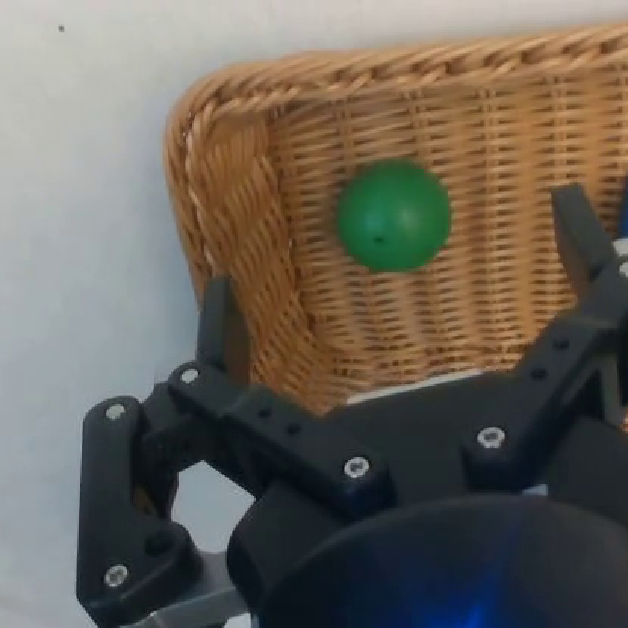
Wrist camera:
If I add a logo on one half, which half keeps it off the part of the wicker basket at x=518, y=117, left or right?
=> left
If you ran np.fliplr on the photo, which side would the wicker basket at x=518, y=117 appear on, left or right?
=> left
